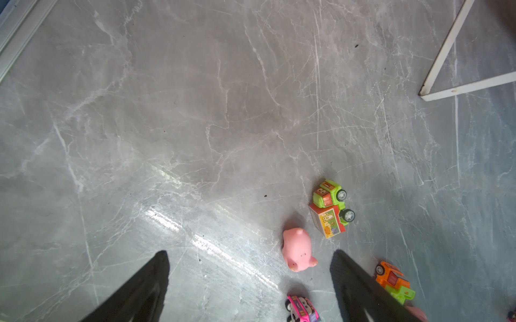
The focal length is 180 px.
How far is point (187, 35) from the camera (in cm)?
17.6
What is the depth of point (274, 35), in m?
0.193
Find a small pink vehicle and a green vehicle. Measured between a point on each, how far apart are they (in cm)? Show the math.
Small pink vehicle: pixel (298, 304), depth ≈ 21.3 cm
Green vehicle: pixel (330, 195), depth ≈ 19.2 cm
Offset across the image ≈ 12.8 cm
Depth offset = 21.3 - 19.2 = 2.1 cm
Straight-line distance = √(offset across the image² + depth offset²) = √(12.8² + 2.1²) = 13.0 cm
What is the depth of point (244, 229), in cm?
20.3
